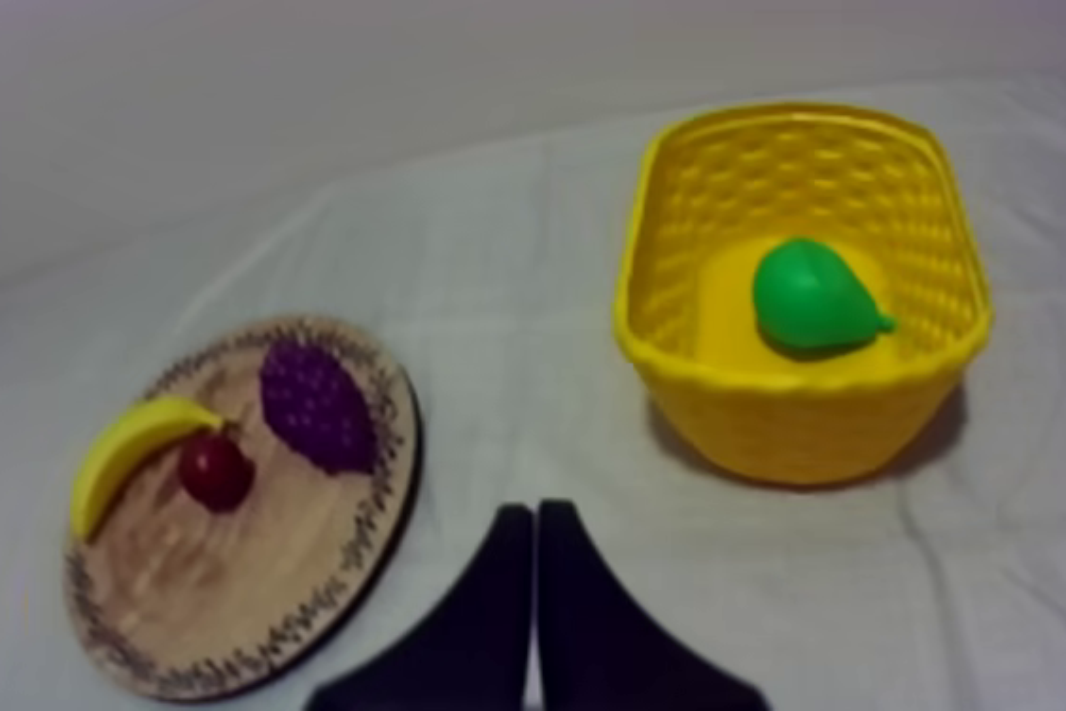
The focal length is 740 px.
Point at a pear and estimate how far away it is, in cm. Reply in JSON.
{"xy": [817, 295], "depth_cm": 40.0}
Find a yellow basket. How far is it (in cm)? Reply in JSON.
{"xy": [798, 432], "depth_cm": 31.7}
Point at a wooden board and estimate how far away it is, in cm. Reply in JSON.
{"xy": [193, 570], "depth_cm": 42.2}
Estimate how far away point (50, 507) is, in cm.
48.9
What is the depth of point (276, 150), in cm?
66.1
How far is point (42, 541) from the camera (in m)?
0.468
